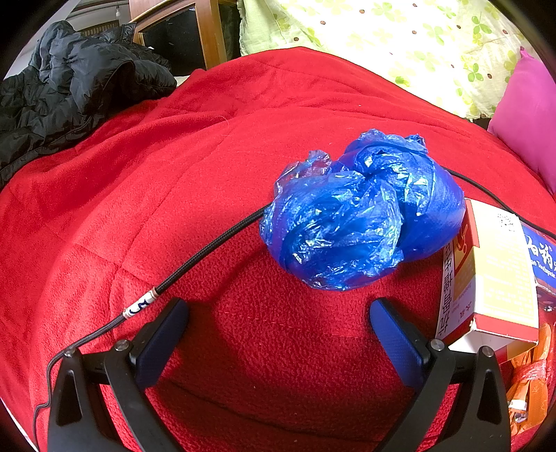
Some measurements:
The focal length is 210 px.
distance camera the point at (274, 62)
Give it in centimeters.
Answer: 30.7
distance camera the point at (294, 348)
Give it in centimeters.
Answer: 9.4
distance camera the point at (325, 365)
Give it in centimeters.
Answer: 8.8
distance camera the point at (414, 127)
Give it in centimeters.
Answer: 23.1
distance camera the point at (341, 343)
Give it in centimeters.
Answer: 9.4
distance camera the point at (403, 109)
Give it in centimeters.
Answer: 27.4
